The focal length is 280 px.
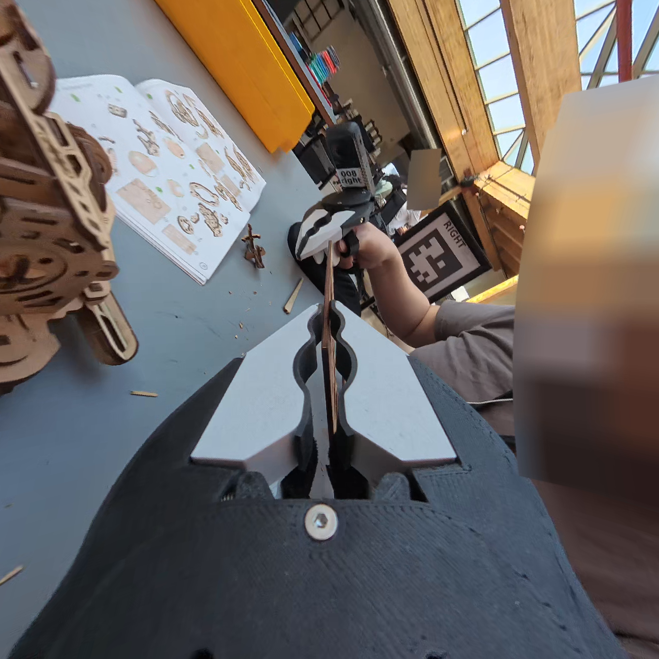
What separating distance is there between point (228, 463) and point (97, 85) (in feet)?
0.943

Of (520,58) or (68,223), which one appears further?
(520,58)

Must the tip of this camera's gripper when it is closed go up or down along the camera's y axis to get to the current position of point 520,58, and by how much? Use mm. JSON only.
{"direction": "up", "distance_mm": 3171}

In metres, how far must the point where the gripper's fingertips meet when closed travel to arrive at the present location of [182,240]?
0.141

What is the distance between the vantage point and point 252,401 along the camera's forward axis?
7.9 cm

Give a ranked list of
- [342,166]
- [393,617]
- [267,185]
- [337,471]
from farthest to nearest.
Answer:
[267,185]
[342,166]
[337,471]
[393,617]

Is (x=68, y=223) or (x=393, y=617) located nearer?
(x=393, y=617)

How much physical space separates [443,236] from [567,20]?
439.0 centimetres

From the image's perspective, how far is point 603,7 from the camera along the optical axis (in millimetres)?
3598

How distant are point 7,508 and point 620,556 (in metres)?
0.382

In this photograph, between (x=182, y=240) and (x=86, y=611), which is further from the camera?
(x=182, y=240)

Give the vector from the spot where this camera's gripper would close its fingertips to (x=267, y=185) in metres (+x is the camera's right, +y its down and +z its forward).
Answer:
(-0.098, -0.217, 0.292)

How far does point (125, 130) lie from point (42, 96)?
0.166 m

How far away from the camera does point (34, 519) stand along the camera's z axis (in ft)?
0.312

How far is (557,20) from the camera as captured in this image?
303.3cm

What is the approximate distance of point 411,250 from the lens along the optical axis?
91.0cm

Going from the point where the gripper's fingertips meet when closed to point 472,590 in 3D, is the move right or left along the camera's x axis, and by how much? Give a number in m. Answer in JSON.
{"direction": "right", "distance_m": 0.023}

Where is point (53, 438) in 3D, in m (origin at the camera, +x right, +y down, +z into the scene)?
(-0.108, 0.043, 0.108)

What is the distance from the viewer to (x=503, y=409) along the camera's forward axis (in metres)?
0.317

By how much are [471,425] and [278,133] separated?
59.8 centimetres

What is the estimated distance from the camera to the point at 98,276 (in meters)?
0.097

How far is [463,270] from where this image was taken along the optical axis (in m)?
0.883

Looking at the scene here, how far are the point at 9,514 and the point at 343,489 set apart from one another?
18.3 centimetres

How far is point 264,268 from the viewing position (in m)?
0.310

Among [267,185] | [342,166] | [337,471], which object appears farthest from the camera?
[267,185]

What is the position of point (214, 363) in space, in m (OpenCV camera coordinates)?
(-0.079, 0.024, 0.190)

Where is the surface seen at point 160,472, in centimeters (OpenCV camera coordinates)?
(-3.8, 3.2, 6.2)
